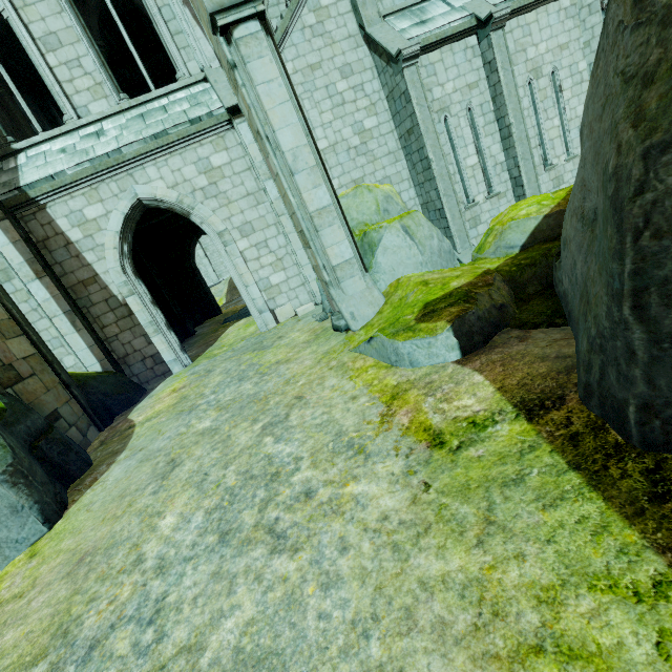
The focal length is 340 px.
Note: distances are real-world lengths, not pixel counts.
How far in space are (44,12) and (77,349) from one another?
8628 millimetres

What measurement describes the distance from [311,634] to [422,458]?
1.47 metres

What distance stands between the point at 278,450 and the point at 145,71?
11.2m

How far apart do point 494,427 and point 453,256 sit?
636 centimetres

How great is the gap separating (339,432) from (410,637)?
2.10m

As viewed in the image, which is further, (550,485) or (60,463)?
(60,463)

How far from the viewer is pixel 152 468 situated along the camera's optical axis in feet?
16.2

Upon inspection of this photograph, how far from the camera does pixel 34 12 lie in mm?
8477

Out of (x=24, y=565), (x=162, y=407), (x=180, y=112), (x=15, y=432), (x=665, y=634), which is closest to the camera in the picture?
(x=665, y=634)

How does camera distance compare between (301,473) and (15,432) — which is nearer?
(301,473)

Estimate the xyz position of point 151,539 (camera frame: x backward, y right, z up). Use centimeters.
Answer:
(-345, -189, -209)

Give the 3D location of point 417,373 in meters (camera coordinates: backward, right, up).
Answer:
(-4.26, 1.03, -0.47)

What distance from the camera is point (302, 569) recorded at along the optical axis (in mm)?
2416

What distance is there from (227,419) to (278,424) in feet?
4.38

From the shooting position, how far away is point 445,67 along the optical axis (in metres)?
10.7

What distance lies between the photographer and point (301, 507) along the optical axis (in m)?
2.97

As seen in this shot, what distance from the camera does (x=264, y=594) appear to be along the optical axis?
236 centimetres

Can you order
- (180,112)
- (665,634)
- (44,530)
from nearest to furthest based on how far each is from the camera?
(665,634) → (44,530) → (180,112)

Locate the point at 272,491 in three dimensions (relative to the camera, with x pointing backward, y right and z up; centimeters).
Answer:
(-334, -63, -155)

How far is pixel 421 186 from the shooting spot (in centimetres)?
1177

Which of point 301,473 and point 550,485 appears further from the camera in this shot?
point 301,473

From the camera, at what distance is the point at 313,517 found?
2.82m

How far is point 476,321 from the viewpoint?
4.32 m
